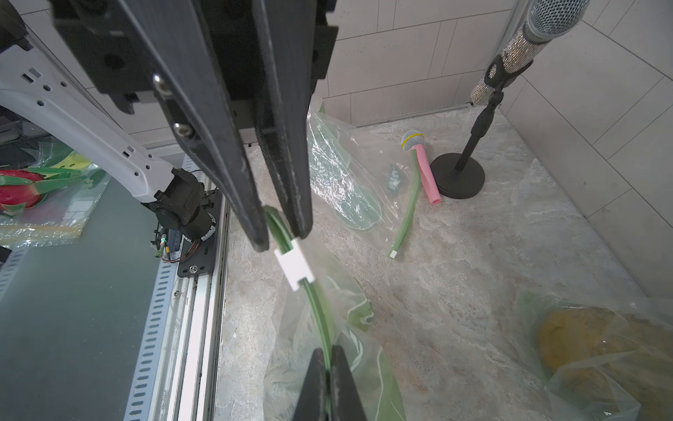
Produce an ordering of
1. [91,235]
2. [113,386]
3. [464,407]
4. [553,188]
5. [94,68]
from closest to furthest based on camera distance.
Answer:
[94,68] → [464,407] → [113,386] → [553,188] → [91,235]

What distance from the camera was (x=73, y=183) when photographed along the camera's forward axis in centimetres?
65.8

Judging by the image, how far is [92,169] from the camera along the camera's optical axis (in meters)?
0.672

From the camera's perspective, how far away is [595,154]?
429 millimetres

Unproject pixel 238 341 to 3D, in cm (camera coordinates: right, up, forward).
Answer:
(-15.5, -19.4, 41.7)

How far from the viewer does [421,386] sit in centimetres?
35.5

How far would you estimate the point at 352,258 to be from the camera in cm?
46.8

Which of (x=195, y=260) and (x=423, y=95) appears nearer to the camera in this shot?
(x=195, y=260)

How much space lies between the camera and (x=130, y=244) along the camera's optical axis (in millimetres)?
540

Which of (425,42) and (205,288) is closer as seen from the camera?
(205,288)

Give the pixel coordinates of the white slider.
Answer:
(294, 264)

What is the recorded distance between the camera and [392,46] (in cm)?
57.7

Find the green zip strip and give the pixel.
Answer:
(320, 320)

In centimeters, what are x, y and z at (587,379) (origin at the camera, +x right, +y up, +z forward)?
(28.8, -15.9, 25.8)

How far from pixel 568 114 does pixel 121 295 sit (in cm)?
95.5

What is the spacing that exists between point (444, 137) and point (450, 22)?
23.6 cm

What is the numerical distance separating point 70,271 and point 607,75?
3.598 ft

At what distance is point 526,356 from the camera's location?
14.15 inches

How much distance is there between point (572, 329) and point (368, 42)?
0.628m
